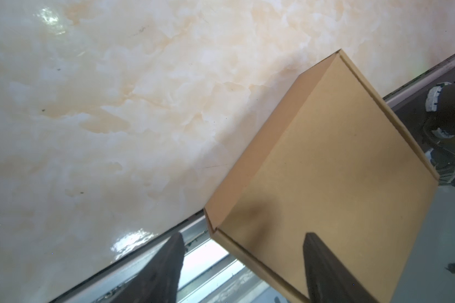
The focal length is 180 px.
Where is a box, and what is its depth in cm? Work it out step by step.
Pixel: (333, 173)
Opposite edges: (273, 286), (396, 116)
Size in the image = √((396 − 273)² + (286 − 116)²) = 210 px
True size ≈ 15.5 cm
Depth = focal length × true size ÷ size in the image = 180 × 15.5 ÷ 210 = 13.3 cm
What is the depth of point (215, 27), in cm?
16.0
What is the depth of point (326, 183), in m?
0.13
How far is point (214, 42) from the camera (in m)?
0.16
